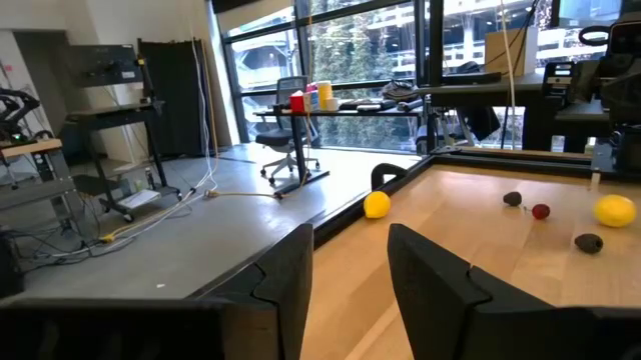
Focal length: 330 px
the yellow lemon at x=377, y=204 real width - 4.3 centimeters
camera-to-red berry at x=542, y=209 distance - 47.8 centimeters
